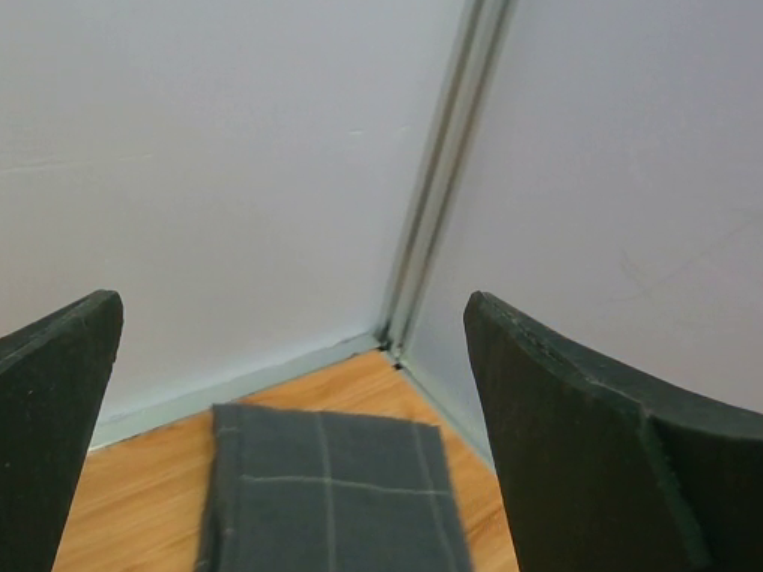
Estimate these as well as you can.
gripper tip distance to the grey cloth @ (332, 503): 32.6 cm
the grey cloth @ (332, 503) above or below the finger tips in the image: below
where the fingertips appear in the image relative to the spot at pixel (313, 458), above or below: above
